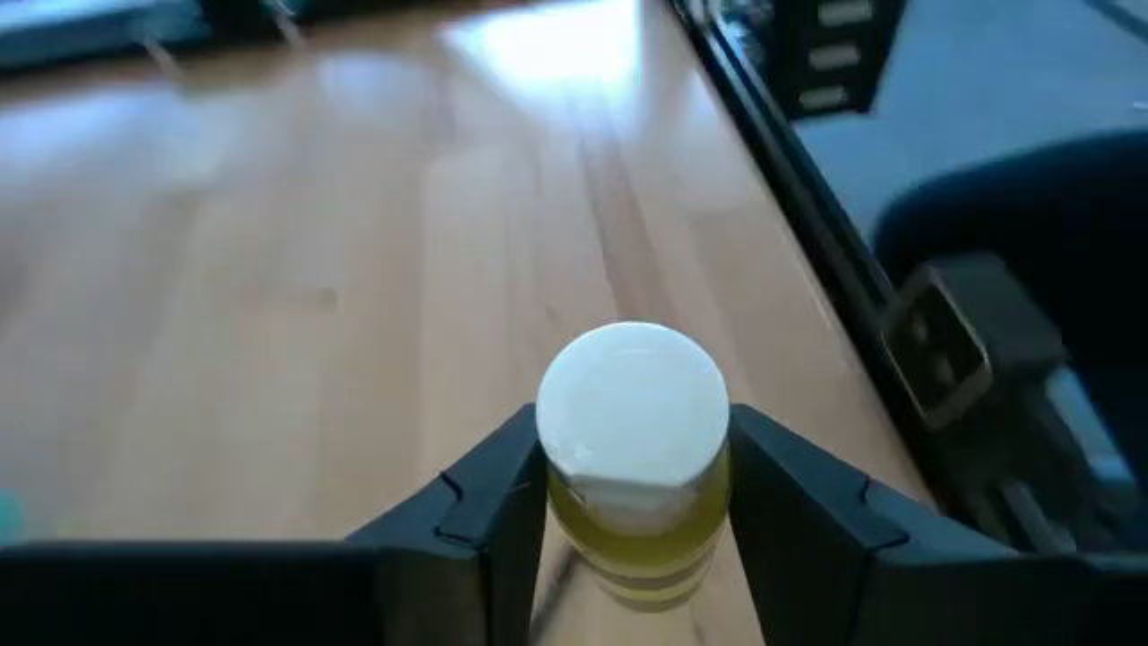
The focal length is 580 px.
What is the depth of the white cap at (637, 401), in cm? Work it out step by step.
Actual span ≈ 2.8 cm
Endpoints: (583, 503), (675, 332)
Span in pixels = √((675 − 583)² + (503 − 332)²) = 194 px
Depth = focal length × actual span ÷ span in pixels = 580 × 2.8 ÷ 194 = 8.4 cm
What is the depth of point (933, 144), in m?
1.582
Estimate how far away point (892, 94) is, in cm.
173.2
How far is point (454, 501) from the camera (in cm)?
6.8
